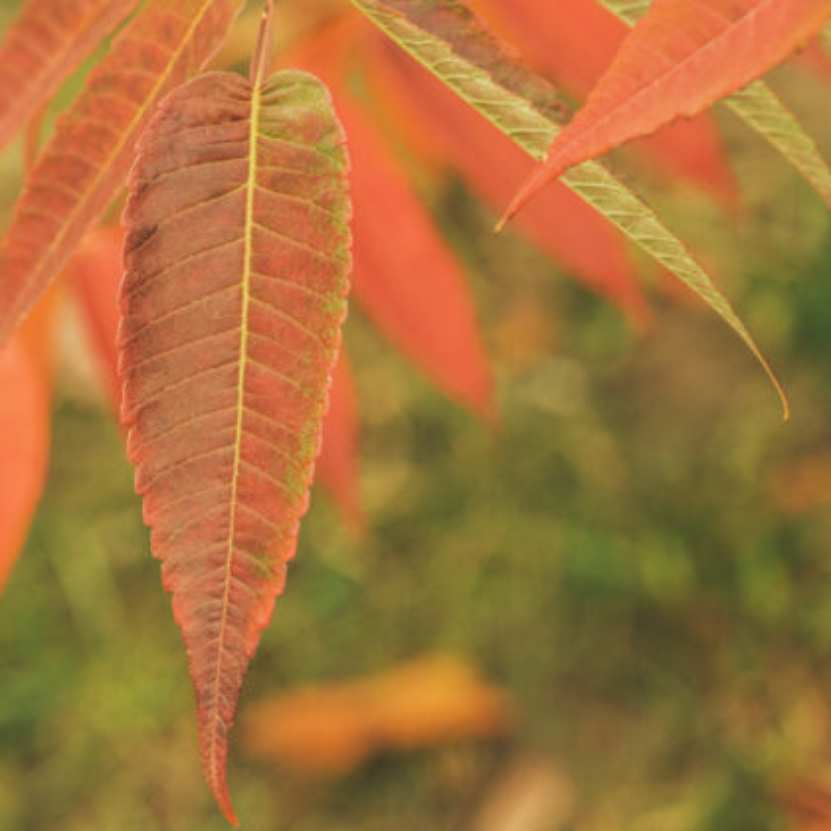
Width-wise, the orange-red leaflet at (x=232, y=357) comes in at 2.5cm.
Width-wise, the fallen leaf on ground at (x=374, y=717) comes in at 2.3cm.
Between the fallen leaf on ground at (x=374, y=717) and the orange-red leaflet at (x=232, y=357), the more distant from the lens is the fallen leaf on ground.
Between the fallen leaf on ground at (x=374, y=717) and the orange-red leaflet at (x=232, y=357), the distance is 35.1cm.
At its longest, the orange-red leaflet at (x=232, y=357) measures roughly 8.7cm.
